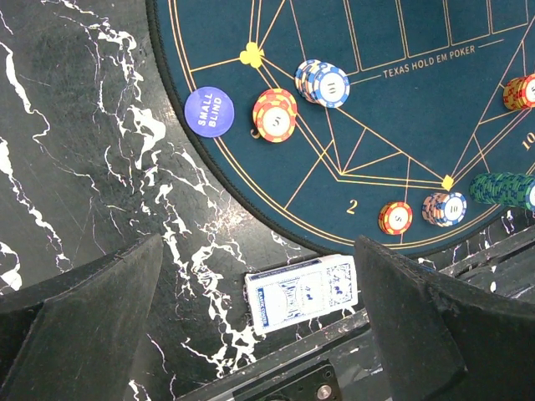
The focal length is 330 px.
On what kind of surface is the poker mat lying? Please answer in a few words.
A black surface with white marble-like veining.
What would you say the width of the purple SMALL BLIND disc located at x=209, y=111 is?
48 mm.
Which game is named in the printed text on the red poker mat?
The poker mat is dark blue rather than red, and its printed text names Texas Hold'em Poker.
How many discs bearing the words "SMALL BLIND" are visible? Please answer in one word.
One
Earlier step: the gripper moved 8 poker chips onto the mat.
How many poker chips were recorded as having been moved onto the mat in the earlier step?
The earlier step recorded that 8 poker chips were moved onto the mat.
